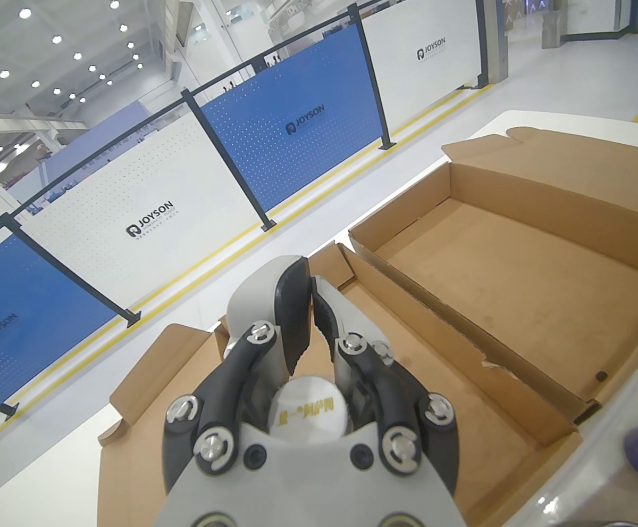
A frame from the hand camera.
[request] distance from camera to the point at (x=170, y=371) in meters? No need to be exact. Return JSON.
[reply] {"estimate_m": 0.3}
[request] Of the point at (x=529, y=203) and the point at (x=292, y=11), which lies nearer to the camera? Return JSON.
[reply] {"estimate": "point at (x=529, y=203)"}
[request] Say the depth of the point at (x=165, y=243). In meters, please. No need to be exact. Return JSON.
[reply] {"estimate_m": 2.1}
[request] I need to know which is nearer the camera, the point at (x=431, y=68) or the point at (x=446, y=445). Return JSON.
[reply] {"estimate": "point at (x=446, y=445)"}
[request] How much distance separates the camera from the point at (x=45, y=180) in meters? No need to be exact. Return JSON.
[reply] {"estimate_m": 1.8}
